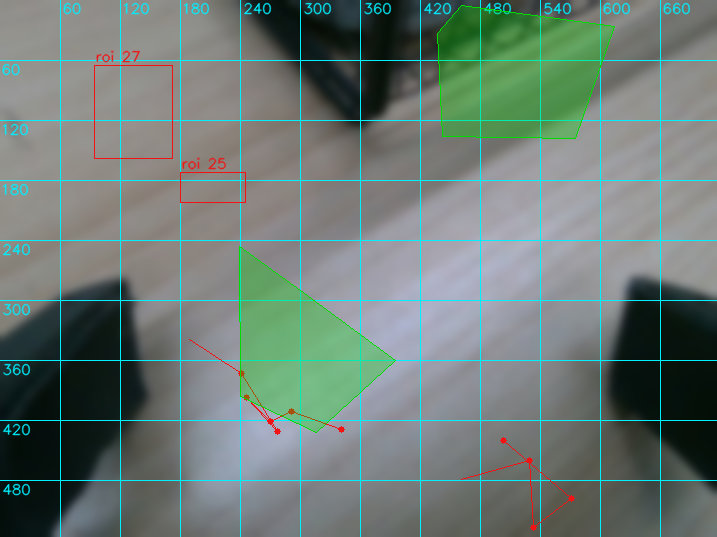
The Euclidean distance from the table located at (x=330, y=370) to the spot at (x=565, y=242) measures 2.4 in.
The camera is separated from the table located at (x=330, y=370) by 3.8 in.
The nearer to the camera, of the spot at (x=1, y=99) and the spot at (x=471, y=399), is the spot at (x=471, y=399).
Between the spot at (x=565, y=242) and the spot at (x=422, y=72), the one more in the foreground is the spot at (x=565, y=242).
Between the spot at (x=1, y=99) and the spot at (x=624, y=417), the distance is 6.6 in.
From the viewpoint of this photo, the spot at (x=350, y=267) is 4.3 in away.
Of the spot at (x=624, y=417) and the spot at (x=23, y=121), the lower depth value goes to the spot at (x=624, y=417).
